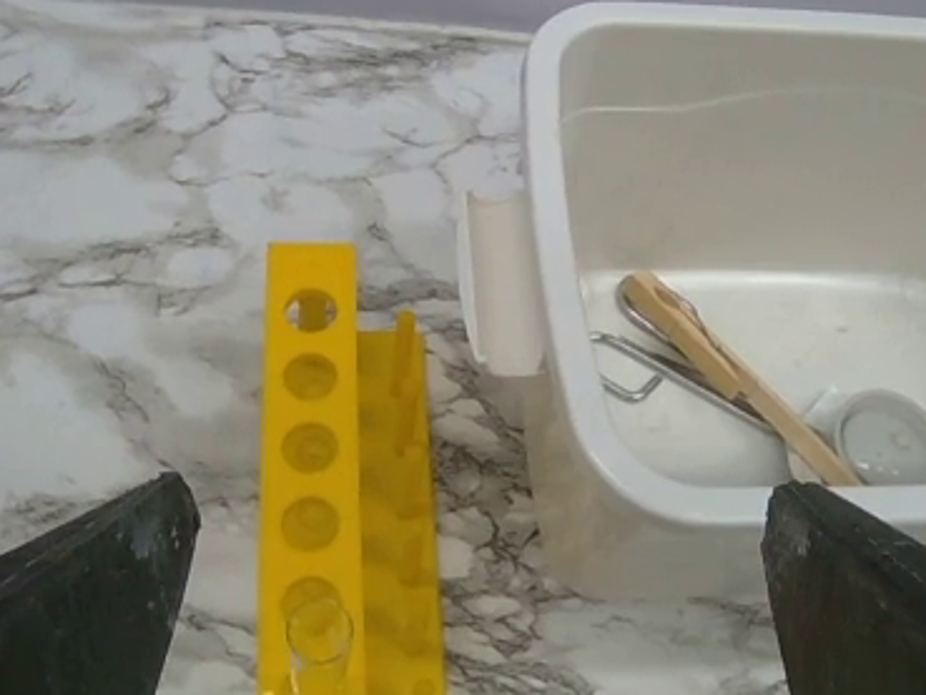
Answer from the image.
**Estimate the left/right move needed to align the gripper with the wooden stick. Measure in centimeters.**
right 11.6

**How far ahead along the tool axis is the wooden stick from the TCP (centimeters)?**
25.3

